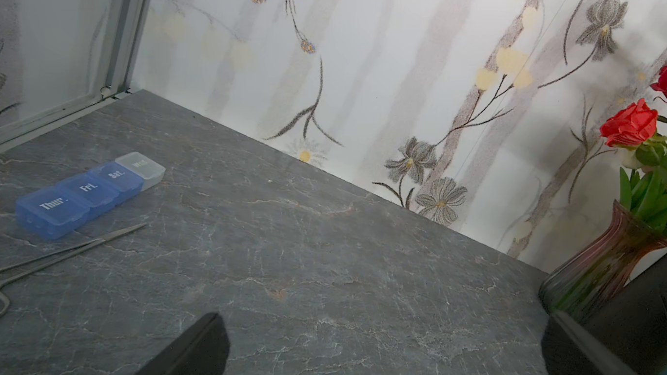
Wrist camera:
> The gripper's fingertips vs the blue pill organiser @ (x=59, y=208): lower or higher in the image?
lower
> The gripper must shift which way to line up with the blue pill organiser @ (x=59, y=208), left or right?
left
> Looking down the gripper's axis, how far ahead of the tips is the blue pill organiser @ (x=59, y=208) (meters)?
0.150 m
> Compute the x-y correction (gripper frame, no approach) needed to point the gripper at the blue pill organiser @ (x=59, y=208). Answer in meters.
left by 0.258 m, then down by 0.072 m
